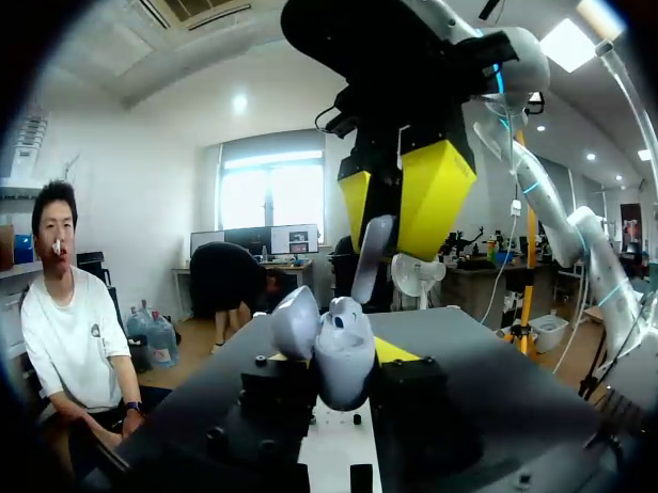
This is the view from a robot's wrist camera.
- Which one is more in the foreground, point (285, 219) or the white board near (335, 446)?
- the white board near (335, 446)
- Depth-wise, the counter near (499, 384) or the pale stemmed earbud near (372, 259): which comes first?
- the pale stemmed earbud
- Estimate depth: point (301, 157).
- roughly 9.6 ft
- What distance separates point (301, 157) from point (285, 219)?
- roughly 2.9 ft
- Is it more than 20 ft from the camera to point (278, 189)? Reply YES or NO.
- NO
